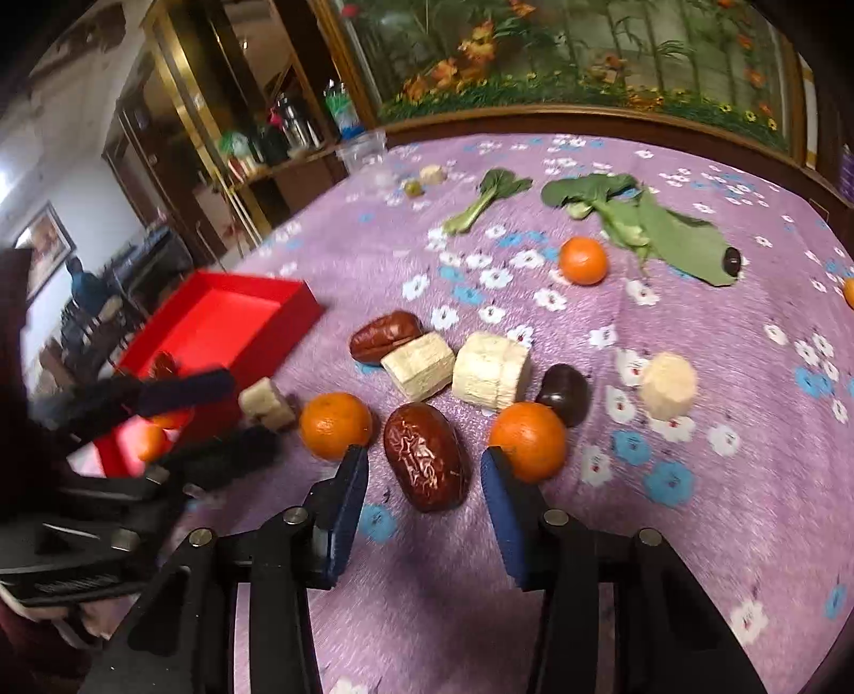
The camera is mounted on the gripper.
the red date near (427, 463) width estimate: 1.2 in.
